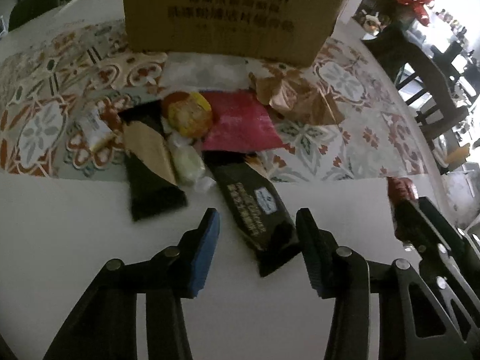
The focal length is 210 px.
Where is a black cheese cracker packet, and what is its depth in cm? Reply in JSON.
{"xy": [260, 214], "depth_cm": 12.9}
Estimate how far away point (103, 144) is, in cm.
13.0
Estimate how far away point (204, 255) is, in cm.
8.0
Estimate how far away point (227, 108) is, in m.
0.147
